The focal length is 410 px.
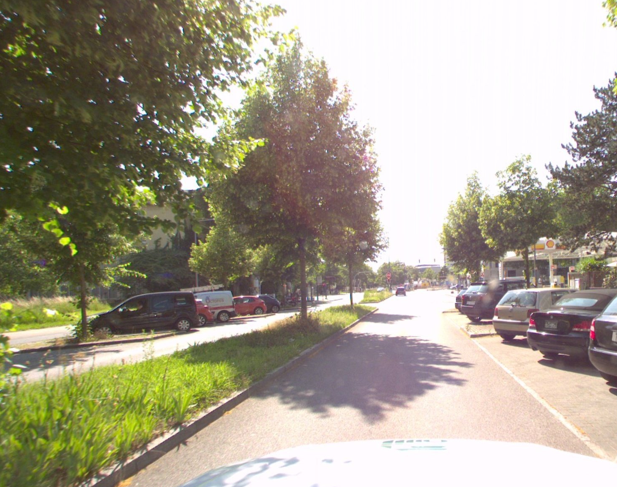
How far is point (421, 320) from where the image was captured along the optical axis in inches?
693

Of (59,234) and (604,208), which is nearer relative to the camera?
(59,234)

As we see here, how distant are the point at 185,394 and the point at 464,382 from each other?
154 inches

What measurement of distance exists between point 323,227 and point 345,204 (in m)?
1.04

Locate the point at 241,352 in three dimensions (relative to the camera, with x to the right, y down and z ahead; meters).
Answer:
(-1.21, 2.09, 8.21)

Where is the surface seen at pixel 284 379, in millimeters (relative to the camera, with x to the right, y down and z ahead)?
(-361, 2295, 7056)

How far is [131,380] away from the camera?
6291 mm

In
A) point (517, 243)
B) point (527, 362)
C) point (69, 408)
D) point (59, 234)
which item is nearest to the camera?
point (69, 408)

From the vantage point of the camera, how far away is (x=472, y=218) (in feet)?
75.1

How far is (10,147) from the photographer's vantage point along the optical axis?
368 cm

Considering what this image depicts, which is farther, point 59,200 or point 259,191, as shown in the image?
point 259,191

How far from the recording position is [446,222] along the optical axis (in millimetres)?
24775

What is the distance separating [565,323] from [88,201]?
7.10 m

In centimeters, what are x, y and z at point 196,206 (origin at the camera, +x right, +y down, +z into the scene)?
(-107, -35, 464)

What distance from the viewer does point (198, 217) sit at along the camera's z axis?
4759 mm

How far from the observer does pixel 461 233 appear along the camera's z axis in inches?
883

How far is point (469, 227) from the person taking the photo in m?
22.4

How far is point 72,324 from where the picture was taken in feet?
87.5

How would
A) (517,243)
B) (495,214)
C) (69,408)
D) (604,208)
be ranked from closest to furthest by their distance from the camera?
(69,408) < (517,243) < (495,214) < (604,208)

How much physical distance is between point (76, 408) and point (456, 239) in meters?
22.2

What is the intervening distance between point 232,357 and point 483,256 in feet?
60.7

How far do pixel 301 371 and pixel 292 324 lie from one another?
20.0 ft
